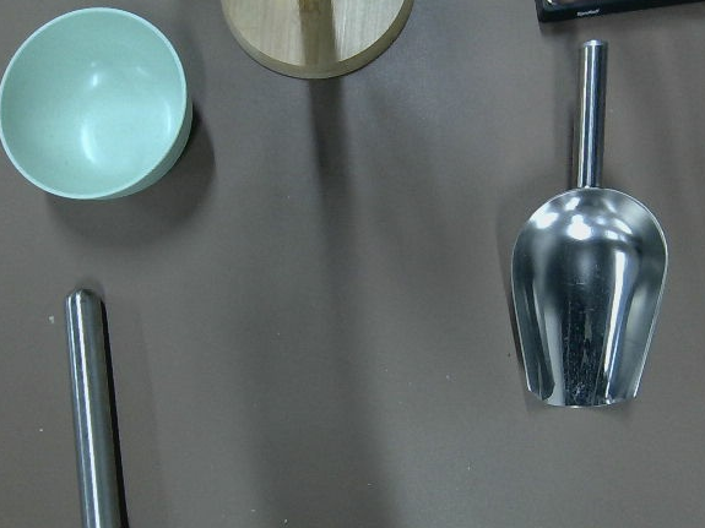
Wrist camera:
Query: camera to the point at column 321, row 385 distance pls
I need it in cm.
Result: 40.4 centimeters
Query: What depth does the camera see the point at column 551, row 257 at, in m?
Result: 0.363 meters
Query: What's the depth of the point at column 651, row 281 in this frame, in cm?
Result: 35.2 centimeters
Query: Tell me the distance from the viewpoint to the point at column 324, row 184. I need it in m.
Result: 0.420 meters
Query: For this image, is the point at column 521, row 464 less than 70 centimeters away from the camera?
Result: yes
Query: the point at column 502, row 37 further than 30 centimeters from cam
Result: yes
